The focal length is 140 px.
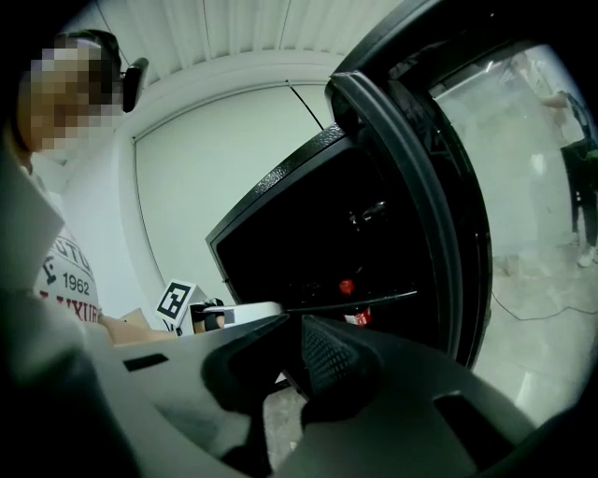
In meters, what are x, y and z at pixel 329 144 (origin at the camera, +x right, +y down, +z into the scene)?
(0.029, -0.097, 0.123)

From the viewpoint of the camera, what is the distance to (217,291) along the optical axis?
86.5cm

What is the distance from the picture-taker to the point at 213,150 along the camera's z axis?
0.898m

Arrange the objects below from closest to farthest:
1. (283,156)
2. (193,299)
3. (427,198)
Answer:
(427,198) < (193,299) < (283,156)

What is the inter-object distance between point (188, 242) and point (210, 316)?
958 millimetres

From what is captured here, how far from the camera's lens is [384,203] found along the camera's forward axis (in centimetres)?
13.9

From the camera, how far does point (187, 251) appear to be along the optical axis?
83.5cm

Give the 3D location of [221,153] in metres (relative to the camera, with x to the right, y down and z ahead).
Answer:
(-0.610, -0.685, 0.912)

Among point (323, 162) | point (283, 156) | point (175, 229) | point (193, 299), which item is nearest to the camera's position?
point (323, 162)

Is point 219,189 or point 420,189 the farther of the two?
point 219,189

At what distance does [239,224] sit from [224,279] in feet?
0.502

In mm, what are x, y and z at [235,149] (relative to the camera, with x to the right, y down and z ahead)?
(-504, -719, 937)

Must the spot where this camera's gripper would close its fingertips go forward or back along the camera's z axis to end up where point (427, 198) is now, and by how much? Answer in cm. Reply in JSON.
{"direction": "back", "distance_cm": 5.3}

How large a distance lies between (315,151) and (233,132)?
4.208ft

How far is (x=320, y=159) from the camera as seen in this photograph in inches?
5.23

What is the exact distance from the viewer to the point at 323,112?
1.131 meters

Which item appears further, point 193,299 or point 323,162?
point 193,299

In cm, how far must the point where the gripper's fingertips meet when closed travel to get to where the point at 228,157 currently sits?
120.5

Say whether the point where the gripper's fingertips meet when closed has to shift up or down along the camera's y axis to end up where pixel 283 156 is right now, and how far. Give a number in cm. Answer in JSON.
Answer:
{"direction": "up", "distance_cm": 72.7}

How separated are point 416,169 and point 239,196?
104.3 cm

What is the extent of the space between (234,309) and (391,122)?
22.7 cm

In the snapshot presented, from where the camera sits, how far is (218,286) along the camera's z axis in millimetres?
869

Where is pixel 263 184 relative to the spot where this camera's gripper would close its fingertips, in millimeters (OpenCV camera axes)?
(-42, -128, 67)

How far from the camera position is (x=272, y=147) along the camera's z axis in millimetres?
999

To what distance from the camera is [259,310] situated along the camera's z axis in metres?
0.165

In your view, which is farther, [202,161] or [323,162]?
[202,161]

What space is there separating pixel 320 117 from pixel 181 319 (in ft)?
5.526
